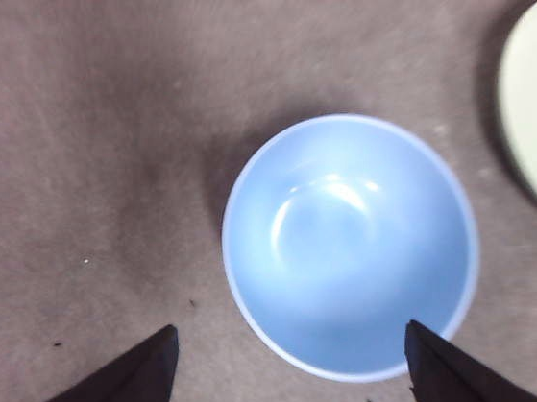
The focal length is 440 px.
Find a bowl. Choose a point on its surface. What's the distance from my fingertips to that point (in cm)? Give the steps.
Where the fingertips would meet: at (296, 335), depth ≈ 12.3 cm
Bowl: at (351, 245), depth ≈ 27.4 cm
Forward = object depth − fingertip depth = 27.4 − 12.3 = 15.1 cm
Right of the fingertips ≈ 3.5 cm
Down from the fingertips ≈ -2.1 cm
Straight-line distance = √(forward² + right² + down²) = √(15.1² + 3.5² + (-2.1)²) = 15.6 cm
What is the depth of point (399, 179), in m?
0.26
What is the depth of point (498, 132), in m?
0.31
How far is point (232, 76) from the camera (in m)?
0.28
